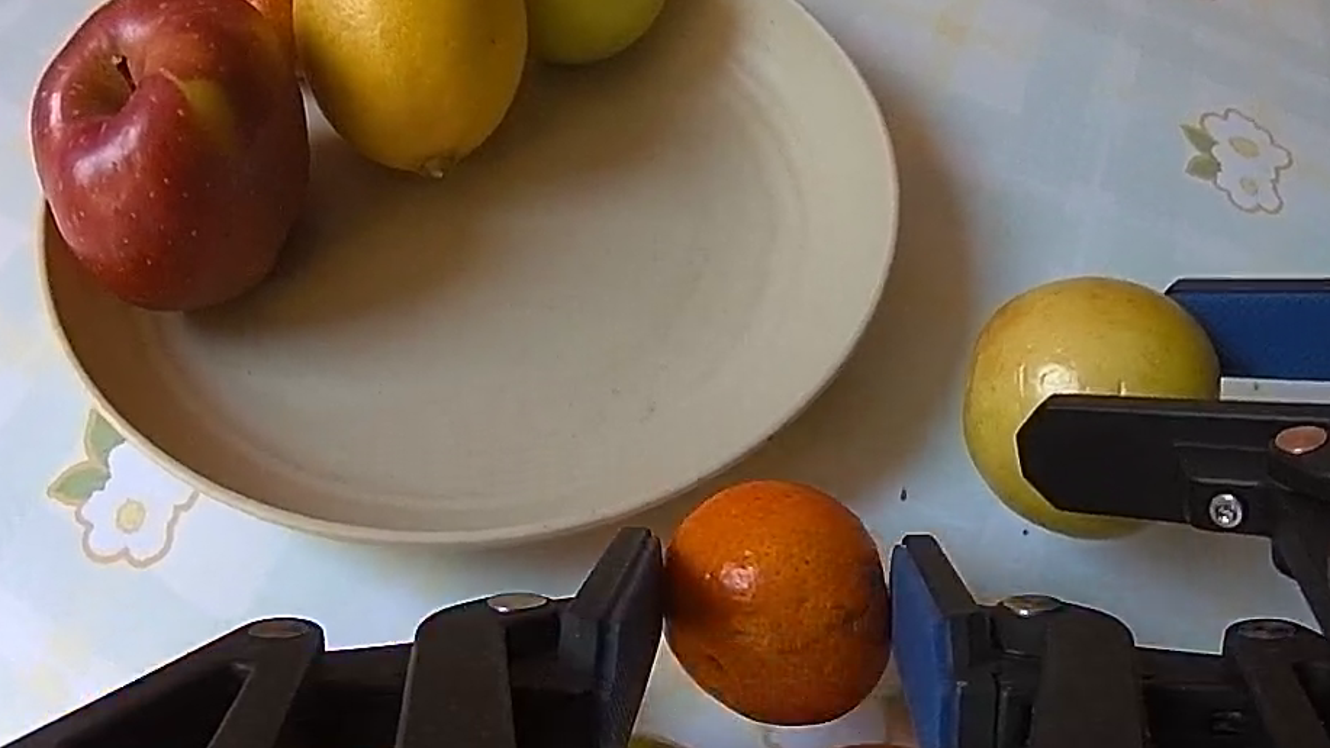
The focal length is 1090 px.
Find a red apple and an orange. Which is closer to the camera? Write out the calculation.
Red apple: pixel (166, 113), depth ~ 18.0 cm
Orange: pixel (770, 577), depth ~ 14.7 cm
Depths: 14.7 < 18.0
Answer: orange
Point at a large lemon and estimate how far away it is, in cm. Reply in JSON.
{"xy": [408, 9], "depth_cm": 22.0}
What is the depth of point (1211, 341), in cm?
19.2
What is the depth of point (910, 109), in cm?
30.4
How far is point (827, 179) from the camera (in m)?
0.259
